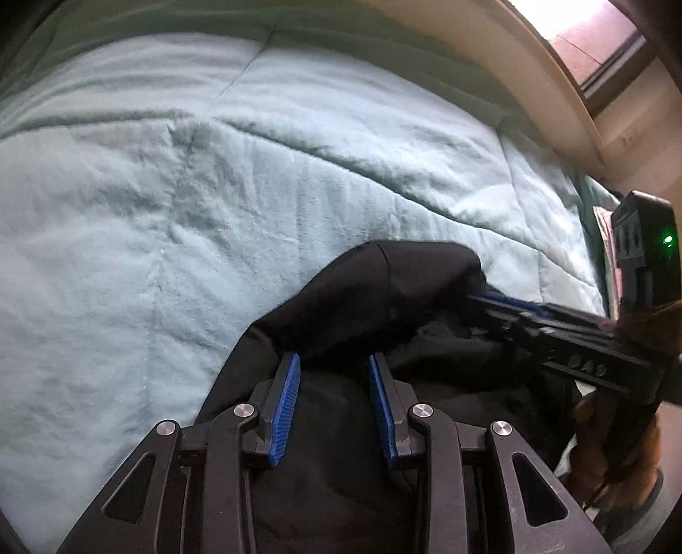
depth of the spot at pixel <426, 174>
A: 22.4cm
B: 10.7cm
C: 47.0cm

A

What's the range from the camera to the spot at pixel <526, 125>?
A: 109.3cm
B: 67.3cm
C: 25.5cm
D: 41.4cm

D

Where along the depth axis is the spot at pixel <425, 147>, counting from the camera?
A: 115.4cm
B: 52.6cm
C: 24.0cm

C

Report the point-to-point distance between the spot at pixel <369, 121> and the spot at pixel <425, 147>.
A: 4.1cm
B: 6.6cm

B

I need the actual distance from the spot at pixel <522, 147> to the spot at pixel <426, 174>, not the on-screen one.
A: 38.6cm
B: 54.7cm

A

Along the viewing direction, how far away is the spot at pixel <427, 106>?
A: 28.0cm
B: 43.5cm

A

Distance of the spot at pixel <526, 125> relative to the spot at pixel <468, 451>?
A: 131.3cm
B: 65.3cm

B

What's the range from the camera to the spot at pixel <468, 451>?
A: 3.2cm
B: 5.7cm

B

